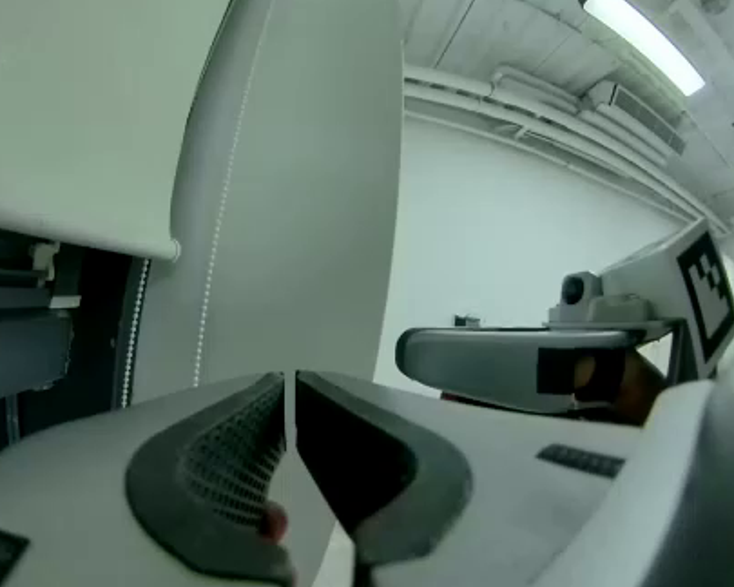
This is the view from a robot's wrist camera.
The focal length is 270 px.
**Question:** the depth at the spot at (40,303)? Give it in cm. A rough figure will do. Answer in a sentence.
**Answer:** The range from the camera to the spot at (40,303) is 11 cm.

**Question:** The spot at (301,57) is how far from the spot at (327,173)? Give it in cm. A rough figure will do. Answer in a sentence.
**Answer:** From the spot at (327,173) to the spot at (301,57) it is 15 cm.

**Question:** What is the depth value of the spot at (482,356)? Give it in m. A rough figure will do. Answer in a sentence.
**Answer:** The z-distance from the camera to the spot at (482,356) is 0.12 m.

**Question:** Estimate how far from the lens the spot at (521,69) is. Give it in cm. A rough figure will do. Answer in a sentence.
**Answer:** The distance between the lens and the spot at (521,69) is 150 cm.

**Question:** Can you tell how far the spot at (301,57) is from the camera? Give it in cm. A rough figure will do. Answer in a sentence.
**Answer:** The spot at (301,57) appears at a camera distance of 23 cm.

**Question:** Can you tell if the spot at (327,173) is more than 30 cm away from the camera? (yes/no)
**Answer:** No.

